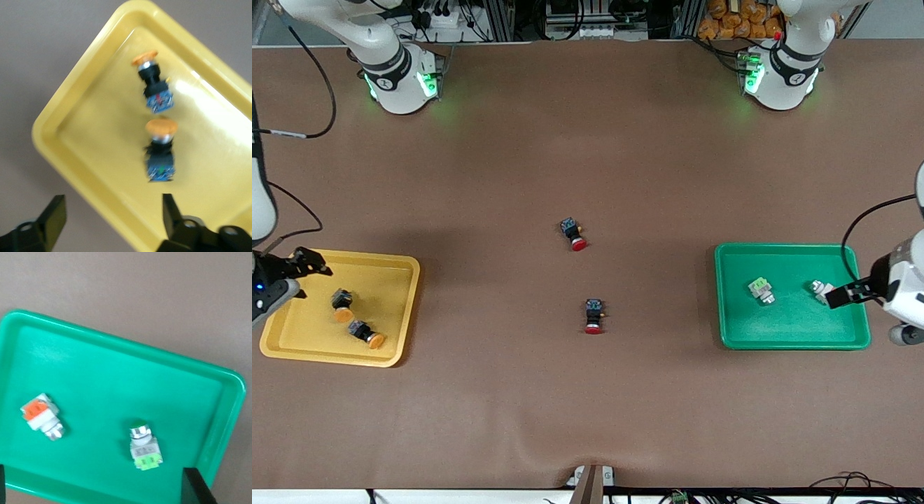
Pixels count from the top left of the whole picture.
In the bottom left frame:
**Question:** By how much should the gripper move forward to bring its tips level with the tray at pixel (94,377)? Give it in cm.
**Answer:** 26.5 cm ahead.

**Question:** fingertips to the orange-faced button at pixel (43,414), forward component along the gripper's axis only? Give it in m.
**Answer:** Around 0.242 m forward.

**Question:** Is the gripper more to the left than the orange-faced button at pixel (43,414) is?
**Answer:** no

